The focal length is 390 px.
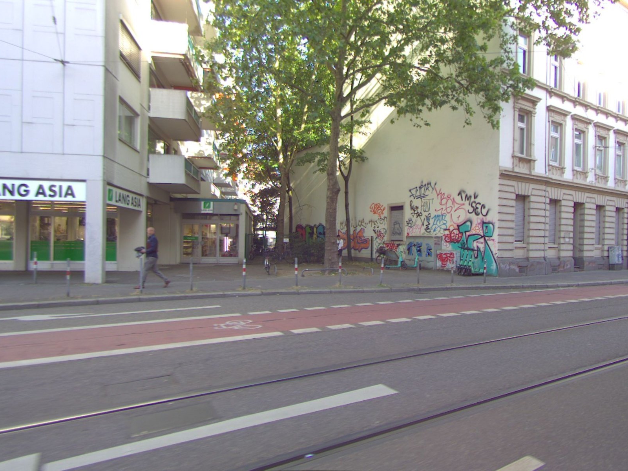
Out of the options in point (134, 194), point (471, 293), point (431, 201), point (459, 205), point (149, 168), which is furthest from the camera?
point (431, 201)

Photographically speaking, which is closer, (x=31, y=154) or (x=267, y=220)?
(x=31, y=154)

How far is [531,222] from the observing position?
17.9m

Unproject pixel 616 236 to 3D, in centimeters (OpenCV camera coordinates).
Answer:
(1799, 4, 2292)

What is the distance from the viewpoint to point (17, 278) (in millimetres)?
12527

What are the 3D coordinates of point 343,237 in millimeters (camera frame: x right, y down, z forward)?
(2025, 114, 26411)

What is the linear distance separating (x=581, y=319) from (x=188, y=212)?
19.5m

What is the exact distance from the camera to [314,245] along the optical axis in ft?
74.6

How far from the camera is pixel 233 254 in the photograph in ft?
73.5

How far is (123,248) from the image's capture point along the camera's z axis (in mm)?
16485

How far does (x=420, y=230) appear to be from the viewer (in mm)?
20249

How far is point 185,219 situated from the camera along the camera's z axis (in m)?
22.1

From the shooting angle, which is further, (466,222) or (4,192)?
(466,222)

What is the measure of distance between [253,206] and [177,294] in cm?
2664

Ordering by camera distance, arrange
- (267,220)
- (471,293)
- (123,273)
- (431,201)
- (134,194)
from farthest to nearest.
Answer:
(267,220)
(431,201)
(134,194)
(123,273)
(471,293)

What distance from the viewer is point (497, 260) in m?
16.6

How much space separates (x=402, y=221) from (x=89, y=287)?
612 inches

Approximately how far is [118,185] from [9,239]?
6056 mm

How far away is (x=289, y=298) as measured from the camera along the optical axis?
1030cm

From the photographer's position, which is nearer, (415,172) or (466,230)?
(466,230)

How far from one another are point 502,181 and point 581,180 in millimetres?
6903

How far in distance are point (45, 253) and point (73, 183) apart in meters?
5.75

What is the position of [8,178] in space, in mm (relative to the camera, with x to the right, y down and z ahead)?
(-9498, -1698, 12073)
